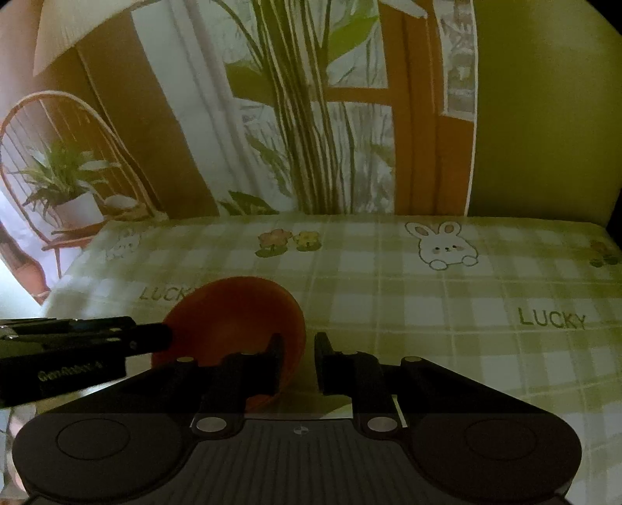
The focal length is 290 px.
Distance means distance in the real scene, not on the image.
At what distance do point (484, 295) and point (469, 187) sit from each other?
16.9 centimetres

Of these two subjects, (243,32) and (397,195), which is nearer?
(243,32)

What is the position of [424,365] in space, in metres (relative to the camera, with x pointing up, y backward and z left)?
(-0.029, -0.081, -0.039)

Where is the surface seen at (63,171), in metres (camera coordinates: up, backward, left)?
(0.192, -0.399, 0.451)

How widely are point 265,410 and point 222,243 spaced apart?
230 millimetres

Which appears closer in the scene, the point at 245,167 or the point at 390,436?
the point at 390,436

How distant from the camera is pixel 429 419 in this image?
0.054 meters

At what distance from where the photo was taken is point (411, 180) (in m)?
0.350

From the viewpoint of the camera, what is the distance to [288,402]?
0.206 m

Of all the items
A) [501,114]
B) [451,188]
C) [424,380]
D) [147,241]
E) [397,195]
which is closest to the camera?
[424,380]

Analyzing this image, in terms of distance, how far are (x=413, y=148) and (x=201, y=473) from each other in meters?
0.370

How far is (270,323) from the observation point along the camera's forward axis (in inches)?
7.76

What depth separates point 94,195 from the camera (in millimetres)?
455

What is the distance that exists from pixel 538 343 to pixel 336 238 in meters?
0.249

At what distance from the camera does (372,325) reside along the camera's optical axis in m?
0.244

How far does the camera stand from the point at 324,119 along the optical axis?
32.0cm

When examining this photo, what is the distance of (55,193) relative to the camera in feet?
1.436
